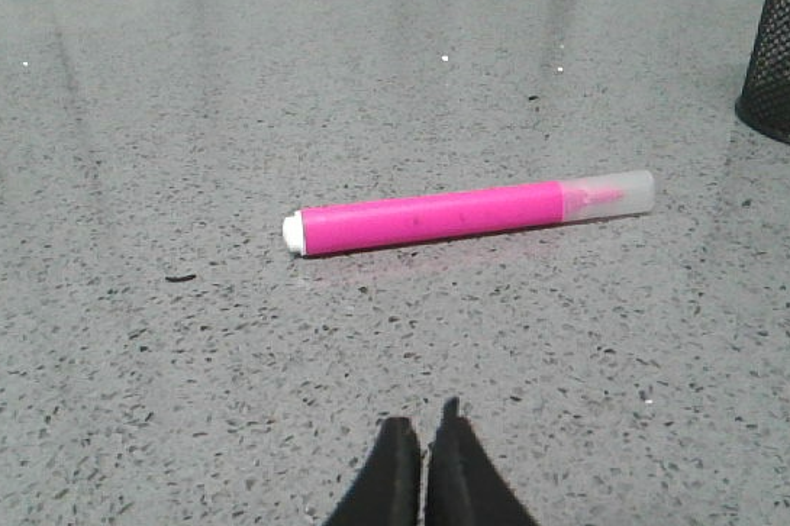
### What would a ruler say the pink pen is, lengthwise? Tell me briefly.
Best guess, 5.2 in.

### Looking at the pink pen, how wide is it? Answer in a sentence.
That'd be about 0.6 in.

